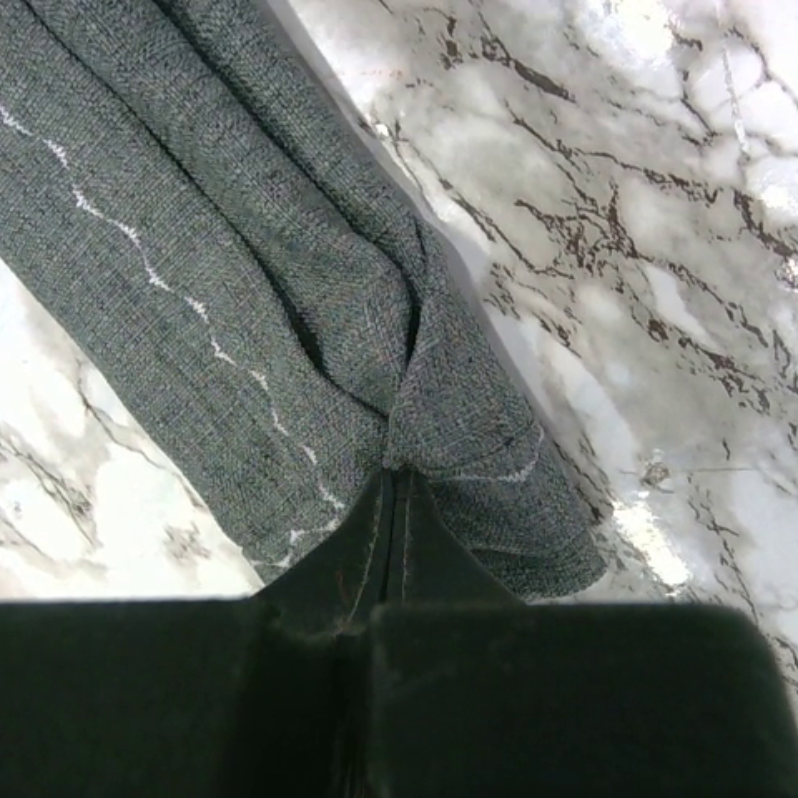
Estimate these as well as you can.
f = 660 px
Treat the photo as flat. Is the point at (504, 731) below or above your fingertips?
In the photo, the point at (504, 731) is below the fingertips.
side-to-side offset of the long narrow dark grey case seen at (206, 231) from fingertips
Best guess: 4.3 cm to the left.
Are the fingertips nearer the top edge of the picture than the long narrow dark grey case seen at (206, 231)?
No.
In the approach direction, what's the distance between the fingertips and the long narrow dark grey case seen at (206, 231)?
Around 4.4 cm forward.
